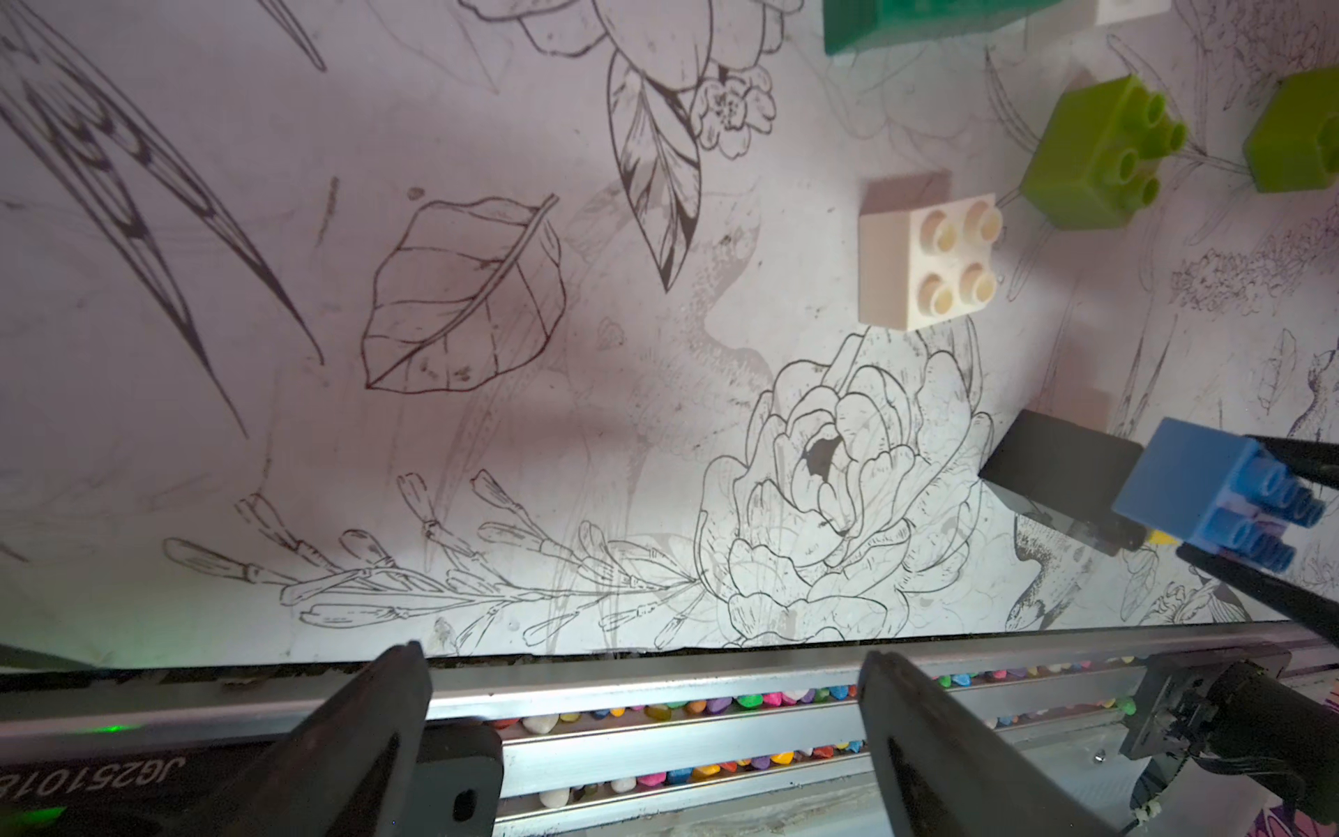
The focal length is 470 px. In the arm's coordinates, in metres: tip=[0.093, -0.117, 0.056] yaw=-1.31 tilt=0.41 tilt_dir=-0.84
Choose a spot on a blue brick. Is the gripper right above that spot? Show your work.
Blue brick: pixel (1206, 489)
Going straight down, the gripper lands at: (588, 542)
Error right in the image ≈ 0.170 m
Error up in the image ≈ 0.016 m
Image right, in the arm's axes = (cos(yaw), sin(yaw)) = (cos(-1.31), sin(-1.31)) = (0.258, -0.966)
Image up, in the arm's axes = (-sin(yaw), cos(yaw)) = (0.966, 0.258)
Move = error right × image right + error up × image up = 0.170 × (0.258, -0.966) + 0.016 × (0.966, 0.258) = (0.059, -0.160) m
Target = tip + move = (0.093, -0.117) + (0.059, -0.160) = (0.152, -0.277) m
Distance to move = √(0.059² + (-0.160)²) = 0.171 m
Lined up (within 0.02 m)? 0.171 ≥ 0.02, so no
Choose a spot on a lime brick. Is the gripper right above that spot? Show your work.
Lime brick: pixel (1090, 181)
Going straight down, the gripper lands at: (588, 542)
Error right in the image ≈ 0.159 m
Error up in the image ≈ 0.098 m
Image right, in the arm's axes = (cos(yaw), sin(yaw)) = (cos(-1.31), sin(-1.31)) = (0.258, -0.966)
Image up, in the arm's axes = (-sin(yaw), cos(yaw)) = (0.966, 0.258)
Move = error right × image right + error up × image up = 0.159 × (0.258, -0.966) + 0.098 × (0.966, 0.258) = (0.136, -0.128) m
Target = tip + move = (0.093, -0.117) + (0.136, -0.128) = (0.229, -0.245) m
Distance to move = √(0.136² + (-0.128)²) = 0.187 m
Lined up (within 0.02 m)? 0.187 ≥ 0.02, so no
